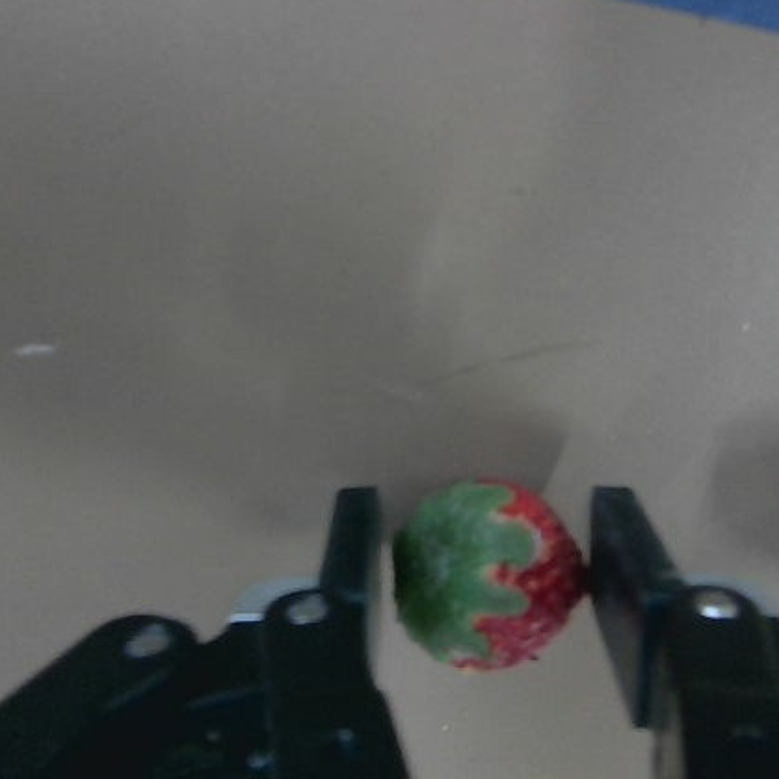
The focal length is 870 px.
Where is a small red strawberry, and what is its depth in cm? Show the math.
Position in the image: (486, 560)
Endpoints: (422, 643), (544, 503)
Span in pixels = √((544 - 422)² + (643 - 503)²) = 186 px
Actual span ≈ 3.1 cm
Depth = focal length × actual span / span in pixels = 870 × 3.1 / 186 = 14.5 cm
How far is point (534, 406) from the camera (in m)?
0.15
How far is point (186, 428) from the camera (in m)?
0.15
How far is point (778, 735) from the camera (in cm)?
8.0
